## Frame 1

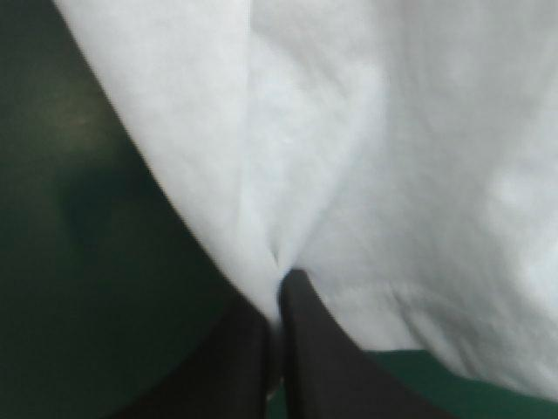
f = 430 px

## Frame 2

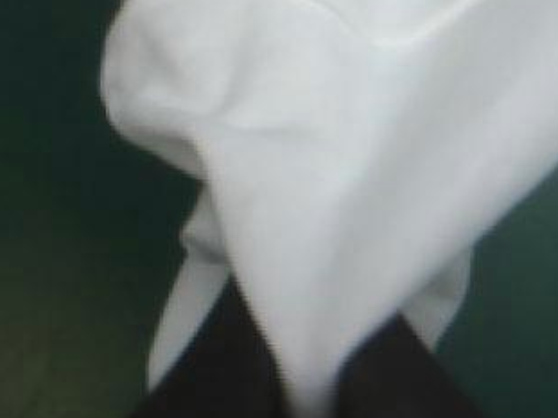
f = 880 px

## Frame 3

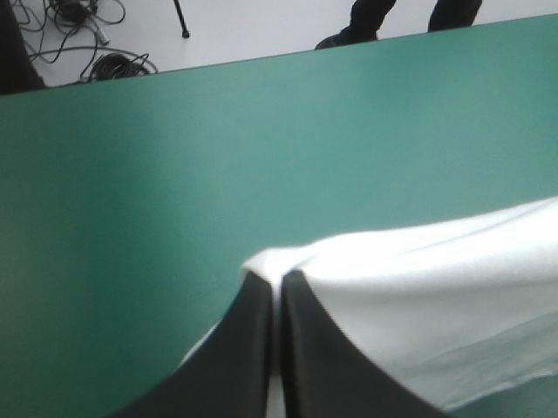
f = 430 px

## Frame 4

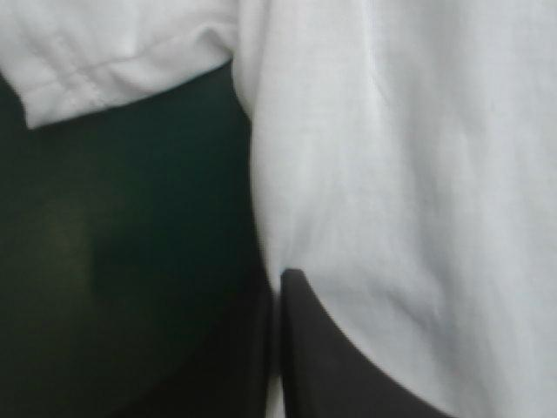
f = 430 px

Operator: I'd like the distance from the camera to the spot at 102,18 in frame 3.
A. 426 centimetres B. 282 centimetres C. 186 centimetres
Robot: C. 186 centimetres
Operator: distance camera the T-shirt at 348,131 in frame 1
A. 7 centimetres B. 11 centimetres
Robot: B. 11 centimetres
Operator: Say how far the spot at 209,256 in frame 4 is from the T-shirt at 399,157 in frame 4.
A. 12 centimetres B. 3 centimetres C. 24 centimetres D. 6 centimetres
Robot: D. 6 centimetres
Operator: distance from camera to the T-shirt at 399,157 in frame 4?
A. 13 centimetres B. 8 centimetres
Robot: A. 13 centimetres
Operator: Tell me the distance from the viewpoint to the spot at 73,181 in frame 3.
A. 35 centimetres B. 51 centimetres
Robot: B. 51 centimetres
